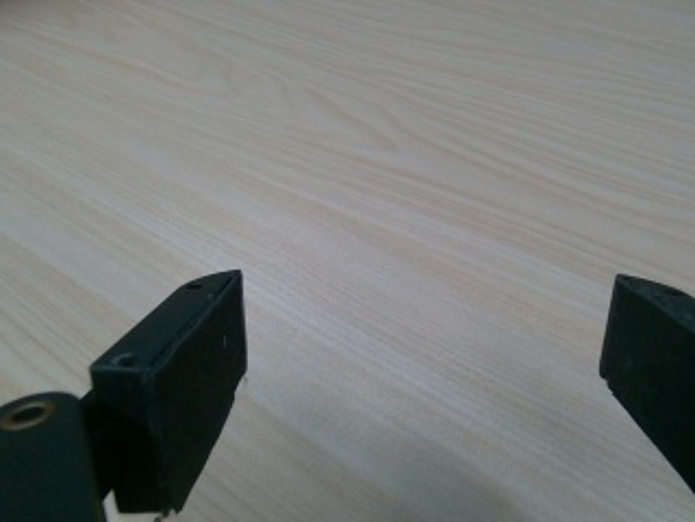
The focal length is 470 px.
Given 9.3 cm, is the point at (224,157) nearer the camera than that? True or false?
false

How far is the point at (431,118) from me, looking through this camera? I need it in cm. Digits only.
24.1

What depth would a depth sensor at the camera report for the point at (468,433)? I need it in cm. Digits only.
13.7

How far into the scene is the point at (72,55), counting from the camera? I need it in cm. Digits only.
29.4

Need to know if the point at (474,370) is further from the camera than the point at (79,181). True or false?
false

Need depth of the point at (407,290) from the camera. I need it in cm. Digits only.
17.1

